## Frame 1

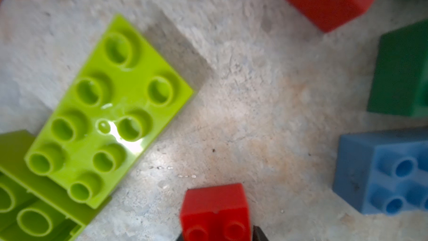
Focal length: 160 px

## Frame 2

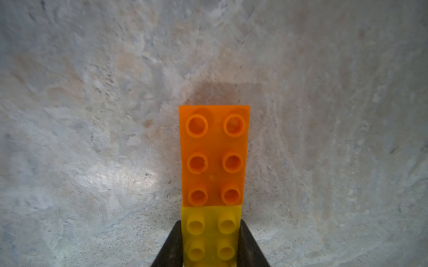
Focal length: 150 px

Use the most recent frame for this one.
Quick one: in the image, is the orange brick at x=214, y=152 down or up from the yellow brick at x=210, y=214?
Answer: Up.
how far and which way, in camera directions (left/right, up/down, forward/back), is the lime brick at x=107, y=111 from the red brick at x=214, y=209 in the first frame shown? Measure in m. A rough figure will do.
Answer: Left 0.04 m, up 0.04 m and back 0.01 m.
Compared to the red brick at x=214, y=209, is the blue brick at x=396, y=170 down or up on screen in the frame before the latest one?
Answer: Up.
